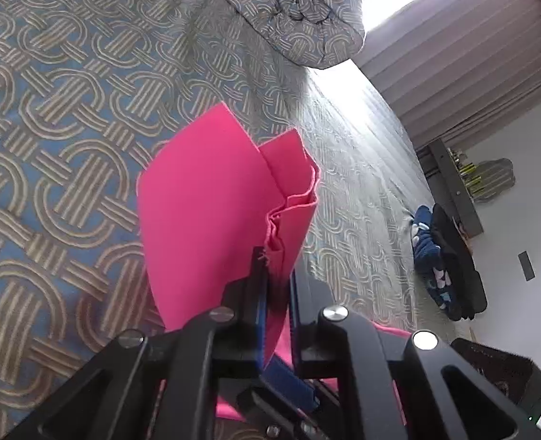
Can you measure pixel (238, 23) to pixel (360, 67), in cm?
188.6
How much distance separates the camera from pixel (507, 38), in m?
1.468
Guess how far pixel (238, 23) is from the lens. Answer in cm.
46.5
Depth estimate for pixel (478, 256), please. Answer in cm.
208.0
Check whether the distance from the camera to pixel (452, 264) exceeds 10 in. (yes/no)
yes
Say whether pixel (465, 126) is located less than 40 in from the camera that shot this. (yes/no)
no
